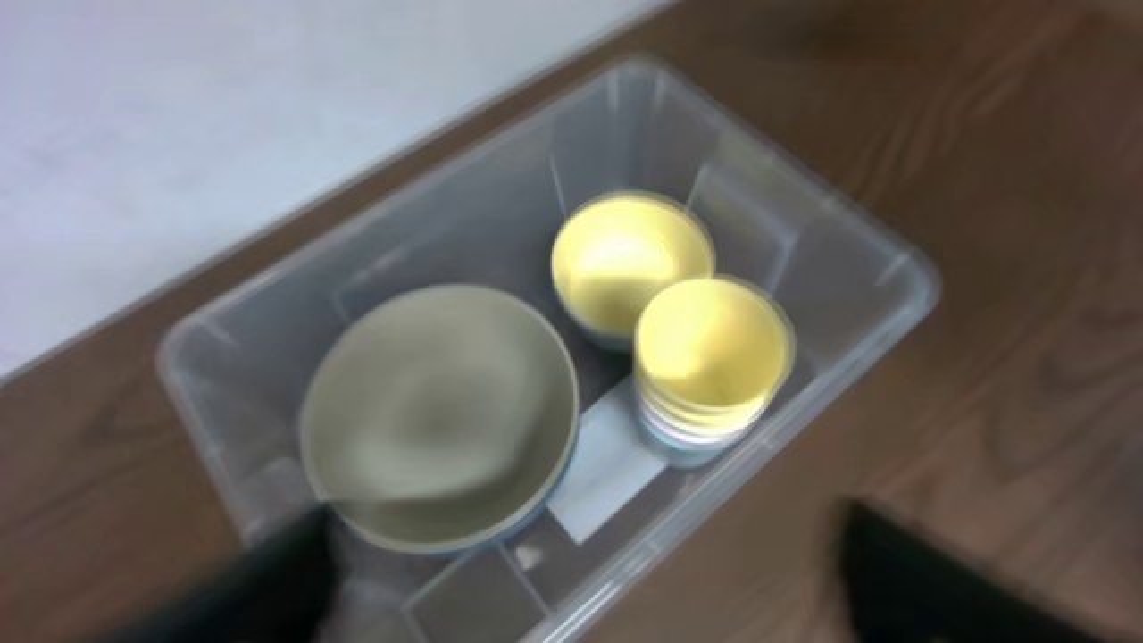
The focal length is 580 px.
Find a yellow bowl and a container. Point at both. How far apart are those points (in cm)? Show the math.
Yellow bowl: at (633, 247), depth ≈ 46.9 cm
Container: at (633, 133), depth ≈ 47.6 cm
Difference across the image ≈ 9.5 cm
Depth difference = 47.6 − 46.9 = 0.7 cm
Total distance = √(difference across the image² + depth difference²) = √(9.5² + 0.7²) = 9.5 cm
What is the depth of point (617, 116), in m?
0.463
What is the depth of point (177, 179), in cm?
44.7
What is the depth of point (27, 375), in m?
0.475
